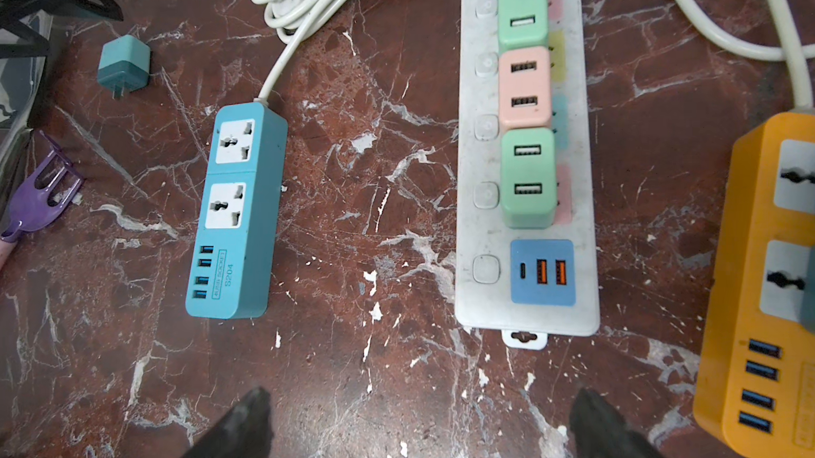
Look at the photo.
Which way must the camera pan, right or left, for the orange power strip at column 784, row 382 to leave the frame without ever passing the middle?
Answer: left
A caption banner slides in from one edge of the photo. From which edge, top or bottom, must it come to cover the white power strip at column 484, row 307 before the teal plug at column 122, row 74?
Answer: bottom
To push the orange power strip at column 784, row 382 away from the teal plug, which side of the orange power strip at column 784, row 382 does my hand go on, left or right, from the camera's view?
Answer: left
If someone pokes the right side of the white power strip at column 484, row 307 from the camera's perspective, does it slide farther or closer with respect to the teal plug?
Answer: closer
Starting at the middle of the photo, does the path to the blue USB block at column 235, row 244 head towards or away from the right border?
Answer: away from
Which side of the white power strip at column 484, row 307, left or right in the camera view, faces away from the blue USB block at column 235, row 244?
Answer: right
